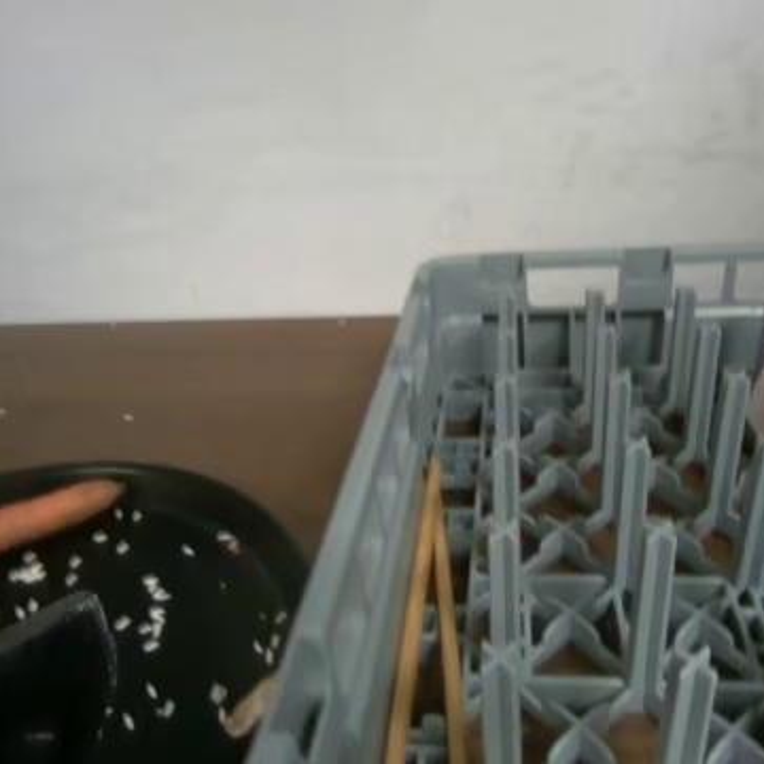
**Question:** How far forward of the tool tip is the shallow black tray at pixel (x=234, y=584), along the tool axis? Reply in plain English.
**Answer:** That'd be 20.4 centimetres.

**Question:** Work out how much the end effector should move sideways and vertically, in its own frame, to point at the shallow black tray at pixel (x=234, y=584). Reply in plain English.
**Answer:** Go 10.3 centimetres to the left and 17.1 centimetres down.

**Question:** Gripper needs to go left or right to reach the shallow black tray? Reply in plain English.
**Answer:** Hmm, left.

